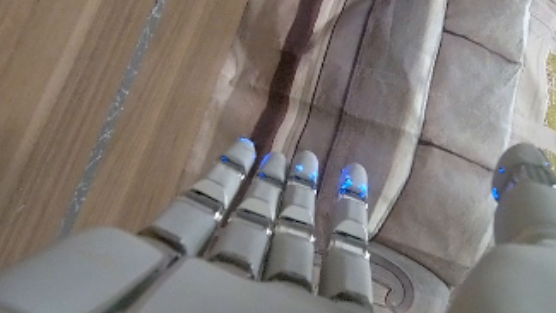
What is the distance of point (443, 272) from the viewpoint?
21.56 inches

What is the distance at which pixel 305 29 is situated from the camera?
2.037ft

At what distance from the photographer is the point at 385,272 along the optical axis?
55.9 centimetres

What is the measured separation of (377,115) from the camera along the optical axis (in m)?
0.565

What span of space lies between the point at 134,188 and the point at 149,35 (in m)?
0.147

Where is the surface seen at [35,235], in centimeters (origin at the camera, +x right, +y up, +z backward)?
(-15.7, -4.9, -27.0)

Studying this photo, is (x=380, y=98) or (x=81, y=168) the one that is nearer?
(x=81, y=168)

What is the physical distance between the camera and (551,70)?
63.0 cm

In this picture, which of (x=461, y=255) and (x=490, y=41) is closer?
(x=461, y=255)

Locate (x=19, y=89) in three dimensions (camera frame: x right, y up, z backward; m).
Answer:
(-0.130, 0.030, -0.218)

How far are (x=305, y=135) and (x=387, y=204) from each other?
0.152 m

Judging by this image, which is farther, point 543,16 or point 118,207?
point 543,16

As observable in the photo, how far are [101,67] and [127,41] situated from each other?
0.035 m

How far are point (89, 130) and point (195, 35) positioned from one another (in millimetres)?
198

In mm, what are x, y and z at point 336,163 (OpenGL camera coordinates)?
(87, -10, -548)

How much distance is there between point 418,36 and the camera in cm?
59.8

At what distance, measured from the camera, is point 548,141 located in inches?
22.83

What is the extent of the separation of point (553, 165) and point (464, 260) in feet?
0.702

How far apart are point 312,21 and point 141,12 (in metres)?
0.358

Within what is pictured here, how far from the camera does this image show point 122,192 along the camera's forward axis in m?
0.387

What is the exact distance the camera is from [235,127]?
1.955 feet

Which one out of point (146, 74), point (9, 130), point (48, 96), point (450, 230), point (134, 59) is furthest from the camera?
point (450, 230)

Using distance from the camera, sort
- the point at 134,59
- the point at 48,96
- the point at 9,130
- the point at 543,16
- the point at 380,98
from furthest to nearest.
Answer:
the point at 543,16 > the point at 380,98 > the point at 134,59 > the point at 48,96 > the point at 9,130
